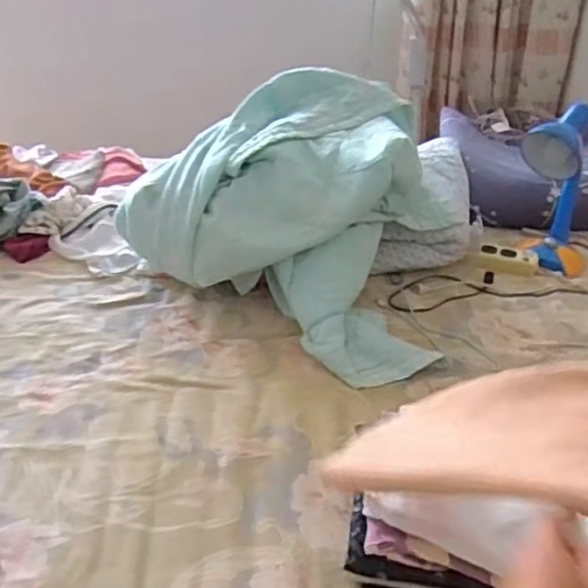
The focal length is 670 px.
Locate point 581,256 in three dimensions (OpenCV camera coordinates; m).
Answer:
(0.658, -0.085, 1.511)

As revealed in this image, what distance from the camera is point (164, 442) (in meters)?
0.928

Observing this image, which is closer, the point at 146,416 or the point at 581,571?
the point at 581,571

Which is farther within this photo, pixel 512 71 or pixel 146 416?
pixel 512 71

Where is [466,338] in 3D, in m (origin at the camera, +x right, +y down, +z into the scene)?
(0.311, 0.079, 1.197)

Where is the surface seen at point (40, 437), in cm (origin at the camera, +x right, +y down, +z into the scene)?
(-35.0, 19.8, 93.9)

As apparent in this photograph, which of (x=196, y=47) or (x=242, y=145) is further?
(x=196, y=47)

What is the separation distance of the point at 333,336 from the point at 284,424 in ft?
0.607

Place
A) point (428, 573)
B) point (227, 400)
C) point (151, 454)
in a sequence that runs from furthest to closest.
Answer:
point (227, 400), point (151, 454), point (428, 573)

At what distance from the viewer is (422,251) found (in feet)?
4.574

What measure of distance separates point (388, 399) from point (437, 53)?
187.1cm

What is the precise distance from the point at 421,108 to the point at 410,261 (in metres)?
1.332

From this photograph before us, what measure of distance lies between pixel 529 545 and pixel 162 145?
8.634 feet

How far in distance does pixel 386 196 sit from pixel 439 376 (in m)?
0.360

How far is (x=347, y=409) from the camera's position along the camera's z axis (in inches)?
40.00

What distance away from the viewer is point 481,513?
71.5cm

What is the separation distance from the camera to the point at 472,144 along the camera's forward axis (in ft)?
5.905

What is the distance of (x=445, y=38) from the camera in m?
2.493

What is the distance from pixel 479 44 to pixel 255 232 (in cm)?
173.6

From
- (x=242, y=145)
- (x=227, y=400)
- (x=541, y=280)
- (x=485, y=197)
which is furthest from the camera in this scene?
(x=485, y=197)

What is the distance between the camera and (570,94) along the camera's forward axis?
250.2 centimetres

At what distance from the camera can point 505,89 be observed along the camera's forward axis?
2.570 metres

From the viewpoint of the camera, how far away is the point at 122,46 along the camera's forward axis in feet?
8.904
